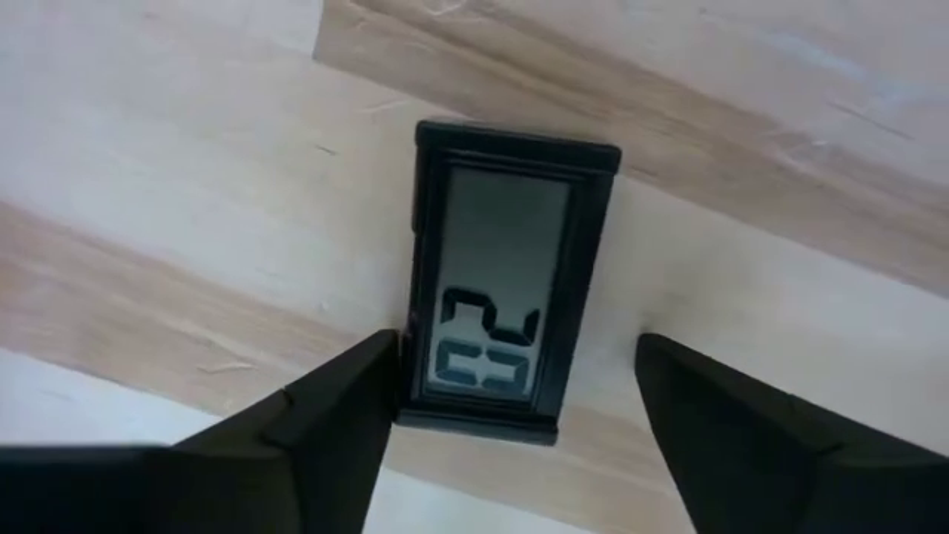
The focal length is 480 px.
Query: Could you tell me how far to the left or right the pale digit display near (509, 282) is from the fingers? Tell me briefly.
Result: 3mm to the left or so.
